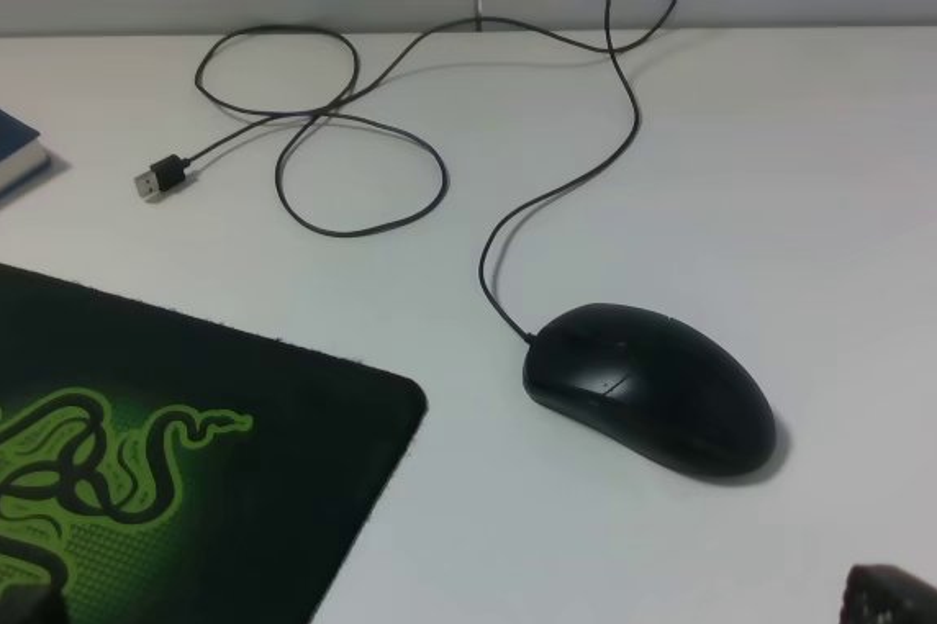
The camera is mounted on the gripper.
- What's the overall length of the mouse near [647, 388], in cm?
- about 11.1 cm
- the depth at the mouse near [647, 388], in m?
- about 0.414 m
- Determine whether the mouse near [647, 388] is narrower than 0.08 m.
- yes
